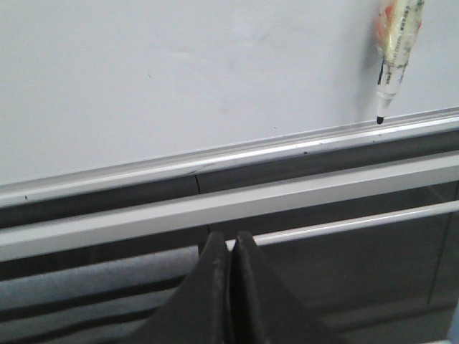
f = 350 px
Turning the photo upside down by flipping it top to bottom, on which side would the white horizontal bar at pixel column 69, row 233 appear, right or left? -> left
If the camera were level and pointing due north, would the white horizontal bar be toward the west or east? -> west
